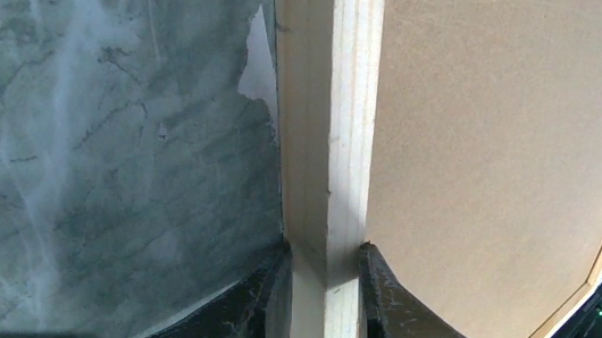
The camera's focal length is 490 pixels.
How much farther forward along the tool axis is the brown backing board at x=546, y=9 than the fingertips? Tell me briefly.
Approx. 9.0 centimetres.

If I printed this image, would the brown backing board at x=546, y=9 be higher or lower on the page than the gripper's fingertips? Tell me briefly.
In the image, the brown backing board at x=546, y=9 appears higher than the gripper's fingertips.

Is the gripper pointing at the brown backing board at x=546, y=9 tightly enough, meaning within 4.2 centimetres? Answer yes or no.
no

